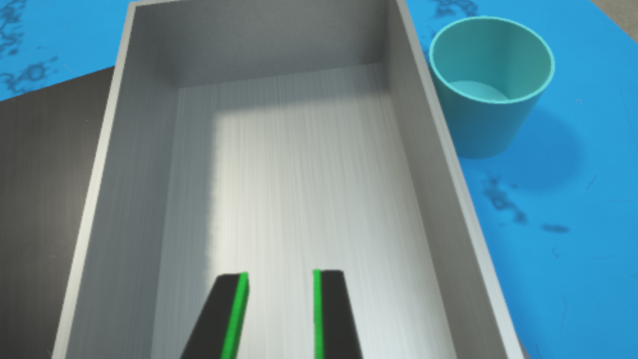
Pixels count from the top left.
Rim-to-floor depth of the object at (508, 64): 0.04 m
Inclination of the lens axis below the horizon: 61 degrees
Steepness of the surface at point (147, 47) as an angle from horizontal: 90 degrees
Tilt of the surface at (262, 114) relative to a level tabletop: 0 degrees
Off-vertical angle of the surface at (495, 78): 3 degrees
